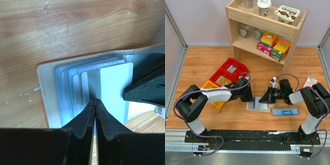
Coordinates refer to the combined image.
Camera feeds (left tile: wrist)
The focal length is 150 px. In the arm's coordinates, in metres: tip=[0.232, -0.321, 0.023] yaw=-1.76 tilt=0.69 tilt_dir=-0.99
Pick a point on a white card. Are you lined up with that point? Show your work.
White card: at (114, 77)
Spot straight below the gripper: (86, 93)
Error right in the image ~ 0.022 m
Error up in the image ~ 0.023 m
Image right, in the arm's axes = (cos(yaw), sin(yaw)) = (cos(-1.76), sin(-1.76)) = (-0.188, -0.982)
Image up, in the arm's axes = (-sin(yaw), cos(yaw)) = (0.982, -0.188)
Move = error right * image right + error up * image up = 0.022 * (-0.188, -0.982) + 0.023 * (0.982, -0.188) = (0.018, -0.026) m
Goal = tip + move = (0.232, -0.321) + (0.018, -0.026) = (0.250, -0.347) m
Distance to move = sqrt(0.018**2 + (-0.026)**2) = 0.032 m
Lined up (within 0.02 m)? 0.032 >= 0.02, so no
